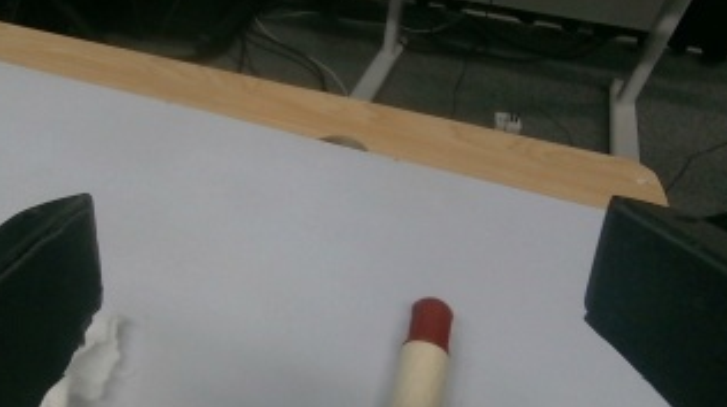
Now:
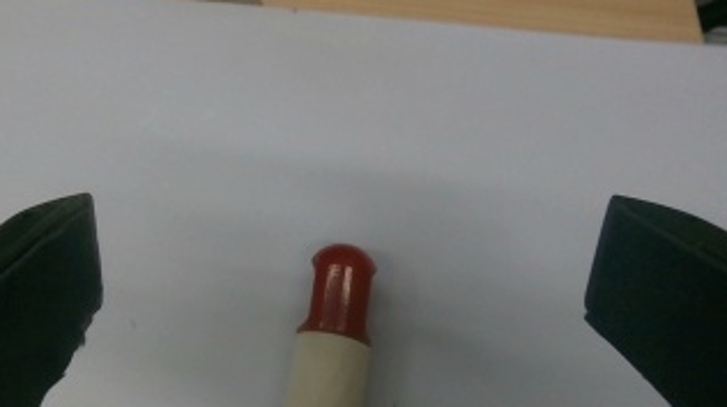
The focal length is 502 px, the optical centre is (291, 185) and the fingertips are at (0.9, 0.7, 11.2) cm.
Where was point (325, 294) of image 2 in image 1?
[423, 321]
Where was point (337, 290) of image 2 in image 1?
[430, 320]
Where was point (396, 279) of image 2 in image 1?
[463, 330]
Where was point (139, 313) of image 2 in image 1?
[293, 326]
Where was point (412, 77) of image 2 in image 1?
[475, 213]
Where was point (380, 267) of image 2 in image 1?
[455, 317]
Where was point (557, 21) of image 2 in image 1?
[572, 196]
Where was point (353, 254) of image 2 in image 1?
[440, 303]
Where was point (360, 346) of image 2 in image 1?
[444, 354]
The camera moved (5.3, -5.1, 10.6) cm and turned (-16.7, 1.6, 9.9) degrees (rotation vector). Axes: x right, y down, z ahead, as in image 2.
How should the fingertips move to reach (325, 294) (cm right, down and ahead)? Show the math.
Same point in image 1: (423, 321)
Lens distortion: small
With the camera's turn undone = (423, 321) rotated by (16.7, -1.6, -9.9) degrees = (413, 149)
Shift in y = 149 - 294 = -145 px
Pixels from centre = 149 - 185 = -36 px
Depth = (focal length * move down - pixels from centre * move ahead) / shift = (502 * (-5.1) - (-36) * 10.6) / (-145) = (-2560.2 - (-381.6)) / (-145) = -2178.6 / (-145) = 15.0 cm
Right of the camera = (x - centre x) * depth / focal length = (325 - 291) * 15.0 / 502 = 1.0 cm
Down from the camera = (y - centre y) * depth / focal length = (294 - 185) * 15.0 / 502 = 3.3 cm
Offset = (right, down, depth) - fingertips = (1.0, 3.3, 15.0) - (0.9, 0.7, 11.2) = (0.1, 2.6, 3.8) cm
Between the fingers? no
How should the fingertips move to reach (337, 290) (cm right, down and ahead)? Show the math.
Same point in image 1: (430, 320)
Lens distortion: small
With the camera's turn undone = (430, 320) rotated by (16.7, -1.6, -9.9) degrees = (419, 147)
Shift in y = 147 - 290 = -143 px
Pixels from centre = 147 - 185 = -38 px
Depth = (focal length * move down - pixels from centre * move ahead) / shift = (502 * (-5.1) - (-38) * 10.6) / (-143) = (-2560.2 - (-402.8)) / (-143) = -2157.4 / (-143) = 15.1 cm
Right of the camera = (x - centre x) * depth / focal length = (337 - 291) * 15.1 / 502 = 1.4 cm
Down from the camera = (y - centre y) * depth / focal length = (290 - 185) * 15.1 / 502 = 3.2 cm
Offset = (right, down, depth) - fingertips = (1.4, 3.2, 15.1) - (0.9, 0.7, 11.2) = (0.5, 2.5, 3.9) cm
Between the fingers? no
